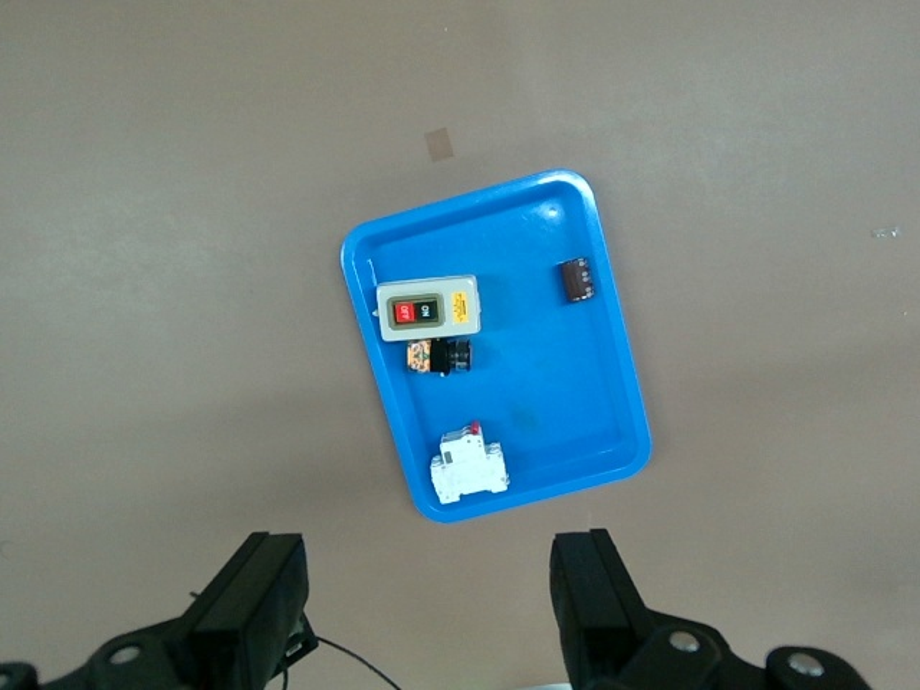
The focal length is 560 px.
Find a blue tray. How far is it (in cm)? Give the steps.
Location: (551, 387)
Edges: (459, 197), (536, 499)
Apparent size = sqrt((536 - 459)**2 + (499 - 197)**2) = 312 px
Physical size ~ 32.8 cm
Depth = focal length * physical size / apparent size = 560 * 32.8 / 312 = 58.9 cm
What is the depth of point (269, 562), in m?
0.172
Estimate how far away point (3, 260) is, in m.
0.601
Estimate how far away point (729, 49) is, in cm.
55.4
